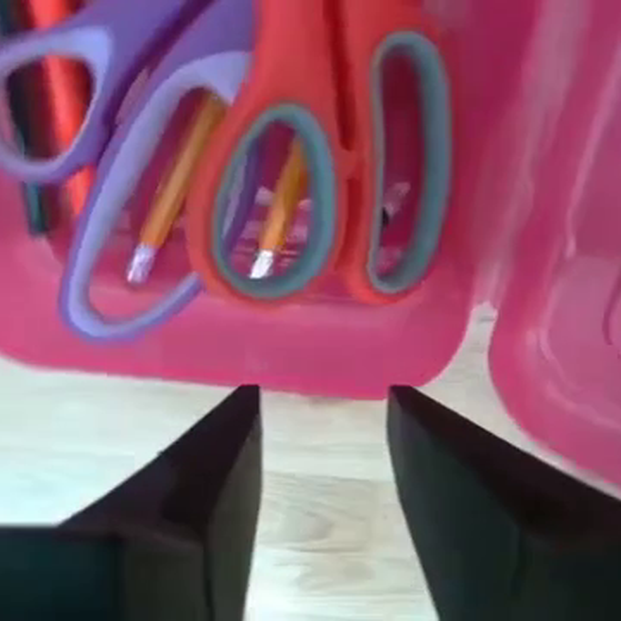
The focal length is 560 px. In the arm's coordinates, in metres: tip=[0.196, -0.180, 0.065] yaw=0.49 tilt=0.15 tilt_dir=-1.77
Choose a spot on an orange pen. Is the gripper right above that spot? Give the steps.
Orange pen: at (68, 85)
Going straight down, the gripper lands at: (332, 268)
Error right in the picture ~ -0.067 m
Error up in the picture ~ 0.056 m
Picture right, in the arm's axes = (cos(yaw), sin(yaw)) = (cos(0.49), sin(0.49)) = (0.882, 0.471)
Picture up, in the arm's axes = (-sin(yaw), cos(yaw)) = (-0.471, 0.882)
Move = error right * picture right + error up * picture up = -0.067 * (0.882, 0.471) + 0.056 * (-0.471, 0.882) = (-0.085, 0.018) m
New position = tip + move = (0.196, -0.180) + (-0.085, 0.018) = (0.111, -0.162) m
Distance to move = sqrt((-0.085)**2 + 0.018**2) = 0.087 m
Lined up (within 0.02 m)? 0.087 >= 0.02, so no
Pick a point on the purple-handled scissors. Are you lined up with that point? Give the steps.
Purple-handled scissors: at (121, 33)
Going straight down, the gripper lands at: (332, 268)
Error right in the picture ~ -0.050 m
Error up in the picture ~ 0.068 m
Picture right, in the arm's axes = (cos(yaw), sin(yaw)) = (cos(0.49), sin(0.49)) = (0.882, 0.471)
Picture up, in the arm's axes = (-sin(yaw), cos(yaw)) = (-0.471, 0.882)
Move = error right * picture right + error up * picture up = -0.050 * (0.882, 0.471) + 0.068 * (-0.471, 0.882) = (-0.076, 0.036) m
New position = tip + move = (0.196, -0.180) + (-0.076, 0.036) = (0.120, -0.144) m
Distance to move = sqrt((-0.076)**2 + 0.036**2) = 0.084 m
Lined up (within 0.02 m)? 0.084 >= 0.02, so no
